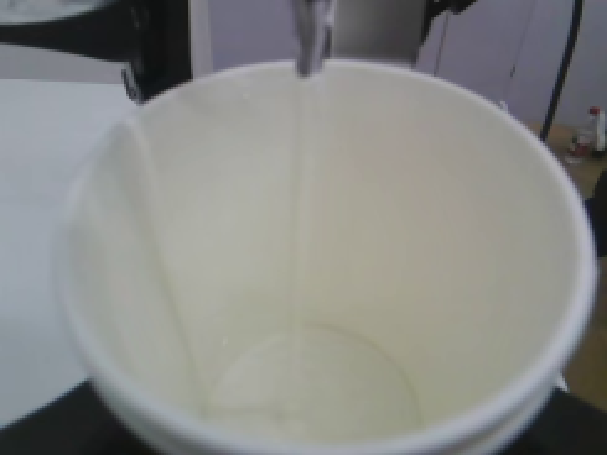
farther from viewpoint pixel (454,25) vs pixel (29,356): pixel (454,25)
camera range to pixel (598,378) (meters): 0.941
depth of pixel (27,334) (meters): 0.263
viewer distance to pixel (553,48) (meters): 1.315
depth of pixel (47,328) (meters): 0.267
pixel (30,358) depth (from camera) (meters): 0.250
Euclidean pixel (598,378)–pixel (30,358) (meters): 1.042
